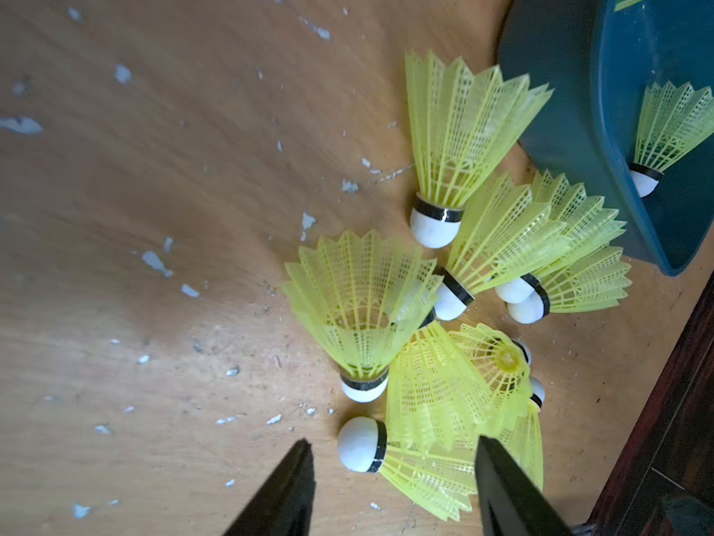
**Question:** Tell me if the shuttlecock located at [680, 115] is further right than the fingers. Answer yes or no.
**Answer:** yes

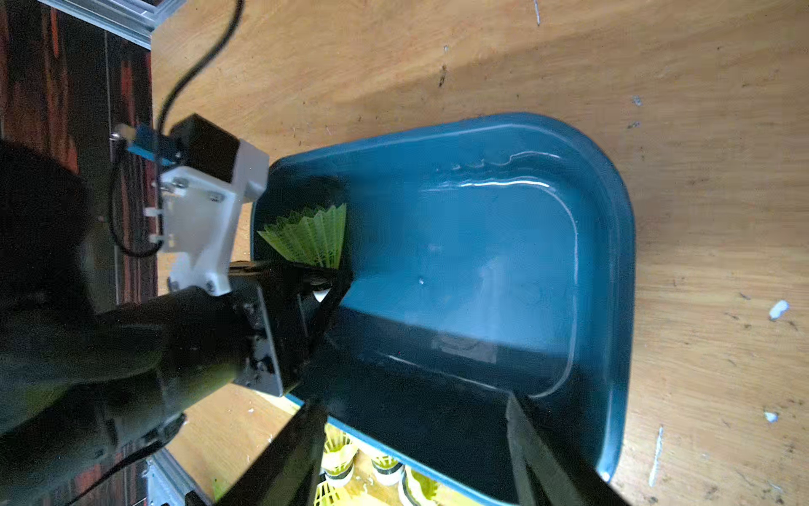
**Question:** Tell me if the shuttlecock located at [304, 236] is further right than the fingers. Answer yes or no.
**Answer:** no

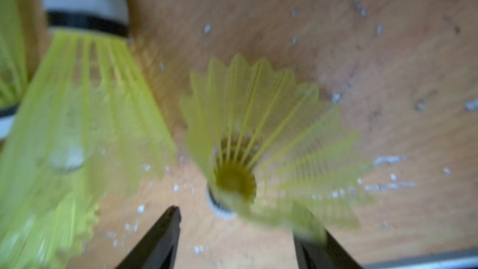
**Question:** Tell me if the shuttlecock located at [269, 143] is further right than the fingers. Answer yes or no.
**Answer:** yes

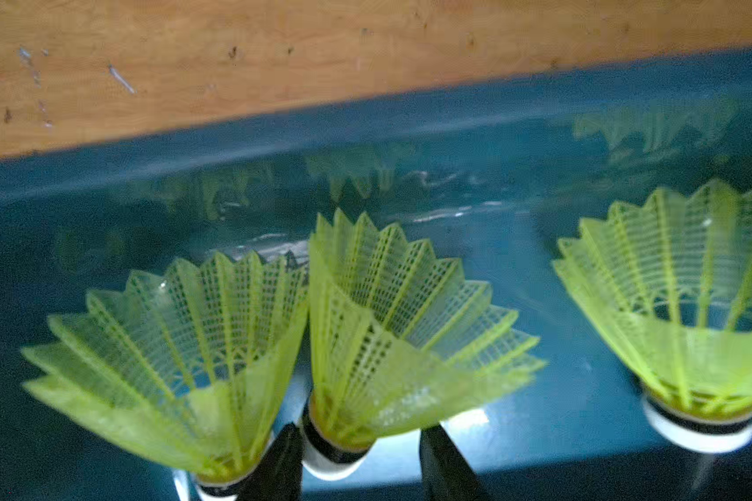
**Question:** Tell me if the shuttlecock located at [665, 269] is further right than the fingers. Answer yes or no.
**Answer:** yes

